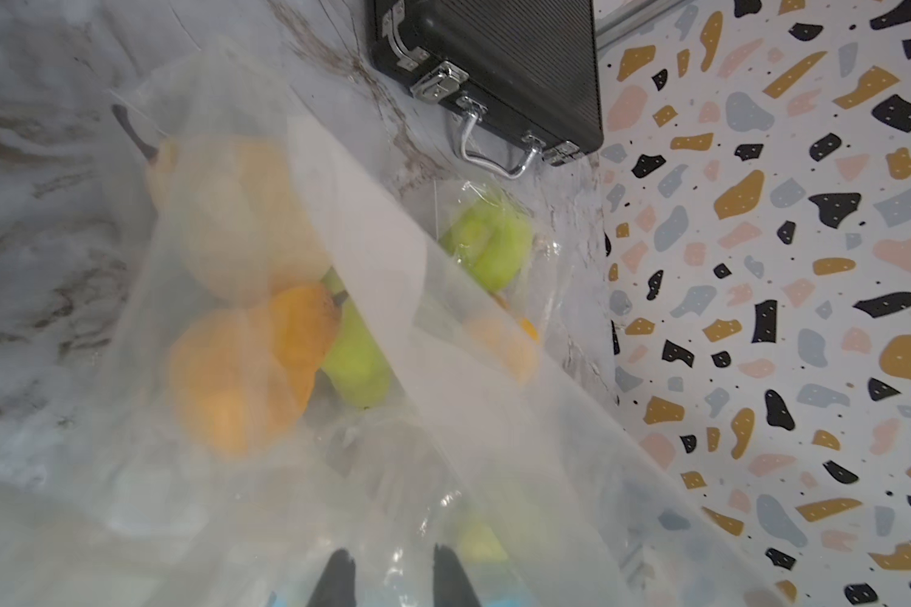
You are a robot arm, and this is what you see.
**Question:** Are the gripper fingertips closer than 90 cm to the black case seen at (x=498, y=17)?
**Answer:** Yep

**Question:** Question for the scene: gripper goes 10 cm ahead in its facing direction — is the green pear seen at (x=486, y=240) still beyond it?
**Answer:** Yep

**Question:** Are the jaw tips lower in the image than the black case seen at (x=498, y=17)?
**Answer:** Yep

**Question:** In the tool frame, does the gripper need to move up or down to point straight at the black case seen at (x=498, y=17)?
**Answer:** Up

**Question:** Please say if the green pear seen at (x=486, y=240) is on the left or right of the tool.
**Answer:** right

